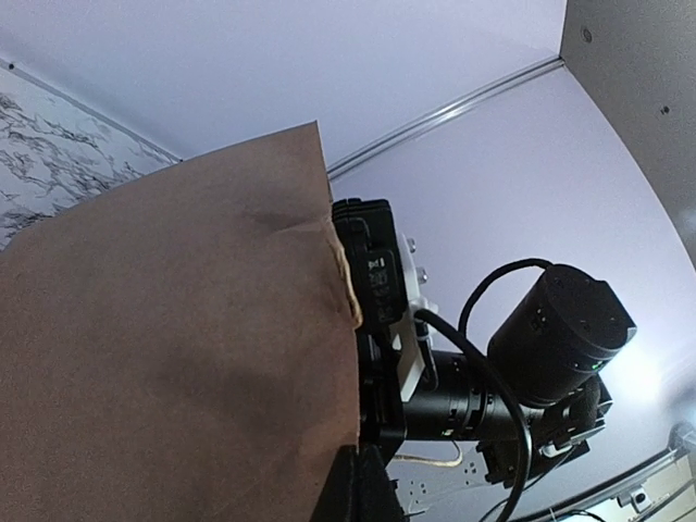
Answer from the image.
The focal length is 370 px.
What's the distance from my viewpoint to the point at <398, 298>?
0.149 metres.

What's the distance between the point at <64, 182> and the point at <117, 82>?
0.214 metres.

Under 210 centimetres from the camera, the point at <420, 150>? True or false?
True.

